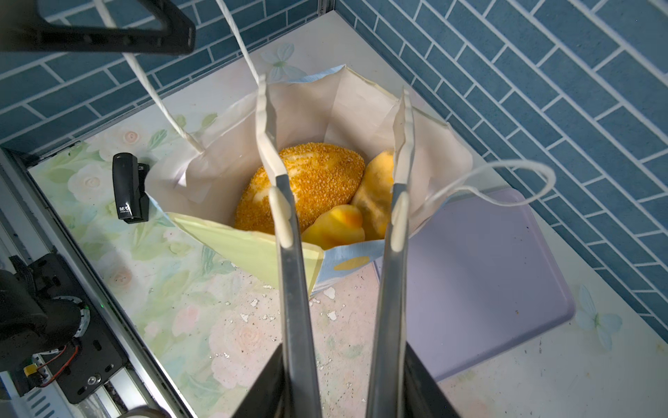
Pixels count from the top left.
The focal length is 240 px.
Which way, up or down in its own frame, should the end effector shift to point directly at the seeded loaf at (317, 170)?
up
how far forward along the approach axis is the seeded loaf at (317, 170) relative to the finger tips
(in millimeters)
161
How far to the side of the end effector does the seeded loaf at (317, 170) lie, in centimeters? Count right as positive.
-1.8
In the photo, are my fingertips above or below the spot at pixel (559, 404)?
above
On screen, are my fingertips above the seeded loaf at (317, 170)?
no
